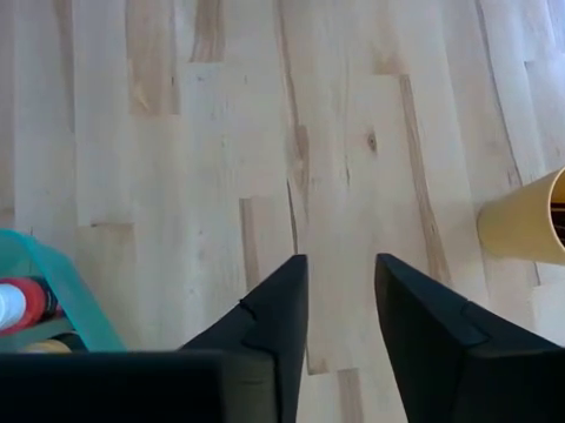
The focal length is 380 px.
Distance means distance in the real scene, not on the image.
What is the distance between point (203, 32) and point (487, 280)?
0.352 metres

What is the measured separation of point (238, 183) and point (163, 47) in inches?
5.63

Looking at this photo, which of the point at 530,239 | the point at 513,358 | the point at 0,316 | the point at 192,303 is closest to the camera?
the point at 513,358

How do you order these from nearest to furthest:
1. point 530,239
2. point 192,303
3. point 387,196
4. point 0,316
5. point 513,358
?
point 513,358
point 0,316
point 530,239
point 192,303
point 387,196

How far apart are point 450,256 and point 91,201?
31.8 cm

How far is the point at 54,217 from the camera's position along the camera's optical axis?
32.5 cm

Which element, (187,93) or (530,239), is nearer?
(530,239)

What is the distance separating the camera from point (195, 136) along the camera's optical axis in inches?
13.51

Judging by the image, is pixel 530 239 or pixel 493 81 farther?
pixel 493 81

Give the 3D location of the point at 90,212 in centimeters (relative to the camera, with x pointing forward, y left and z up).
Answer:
(32.7, 15.7, 0.0)

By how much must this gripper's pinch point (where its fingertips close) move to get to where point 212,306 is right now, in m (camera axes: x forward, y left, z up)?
(0.215, 0.077, -0.061)

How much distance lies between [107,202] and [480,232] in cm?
33.2

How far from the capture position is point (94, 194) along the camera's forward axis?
0.330 meters

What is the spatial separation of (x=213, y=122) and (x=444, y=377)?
31.5cm

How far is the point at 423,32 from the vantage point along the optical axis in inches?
14.82

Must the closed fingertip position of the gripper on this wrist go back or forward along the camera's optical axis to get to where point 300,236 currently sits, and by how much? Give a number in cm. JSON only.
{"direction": "forward", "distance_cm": 22.9}

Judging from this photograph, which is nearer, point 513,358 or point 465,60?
point 513,358

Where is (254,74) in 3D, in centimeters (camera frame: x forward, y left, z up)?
(35.6, 2.5, 12.7)

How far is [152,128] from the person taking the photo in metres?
0.341

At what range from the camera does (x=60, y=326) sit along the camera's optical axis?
313mm

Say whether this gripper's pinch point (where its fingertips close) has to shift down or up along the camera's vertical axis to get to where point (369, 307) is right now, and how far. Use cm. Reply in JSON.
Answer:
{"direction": "down", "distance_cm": 6.7}

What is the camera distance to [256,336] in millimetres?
63

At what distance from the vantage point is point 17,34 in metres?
0.345

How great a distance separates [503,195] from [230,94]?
27.8cm

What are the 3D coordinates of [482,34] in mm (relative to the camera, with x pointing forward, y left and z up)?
(382, -209, 186)

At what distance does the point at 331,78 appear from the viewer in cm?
36.1

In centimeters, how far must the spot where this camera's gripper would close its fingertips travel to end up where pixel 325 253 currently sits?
23.0
